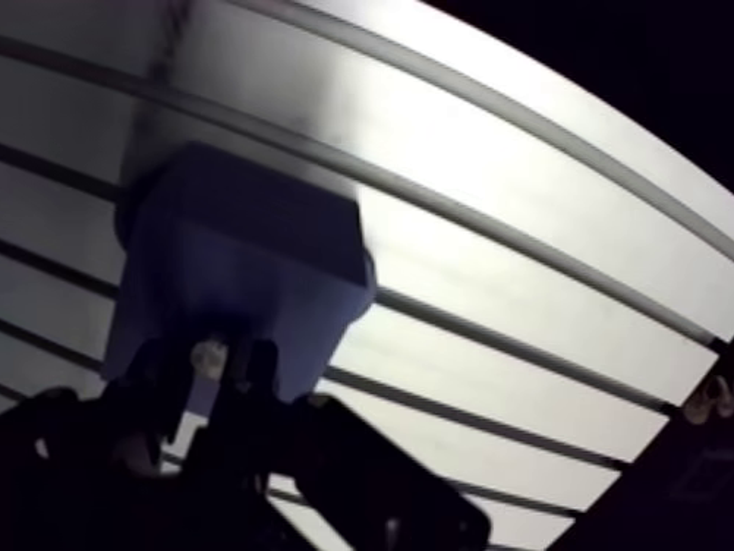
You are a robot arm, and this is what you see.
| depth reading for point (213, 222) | 16.3cm |
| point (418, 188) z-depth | 24.1cm |
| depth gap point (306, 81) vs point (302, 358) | 3.1cm |
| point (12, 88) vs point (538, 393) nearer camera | point (12, 88) |
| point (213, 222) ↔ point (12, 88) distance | 13.4cm |
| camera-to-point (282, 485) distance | 31.2cm |
